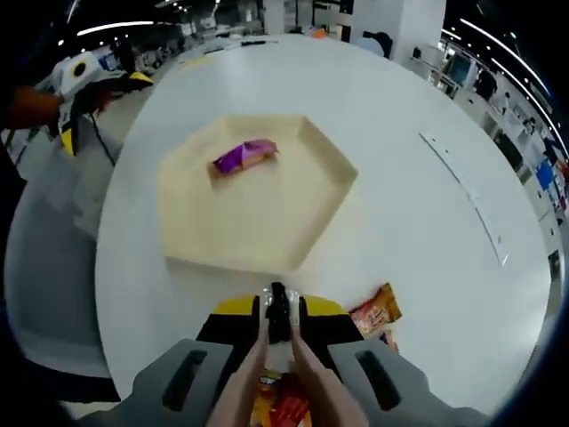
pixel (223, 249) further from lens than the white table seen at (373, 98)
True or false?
False
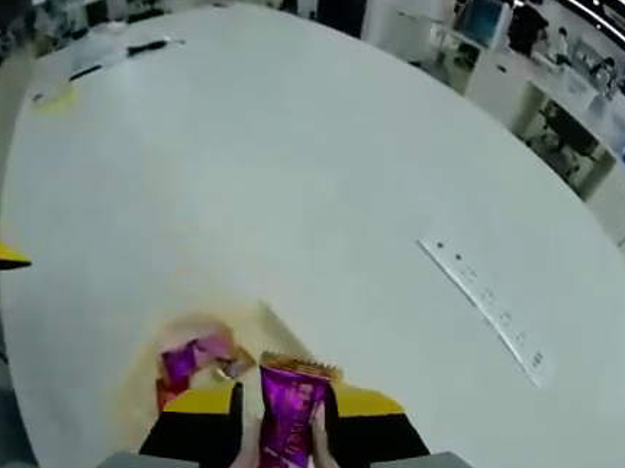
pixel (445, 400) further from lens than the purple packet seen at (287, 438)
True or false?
True
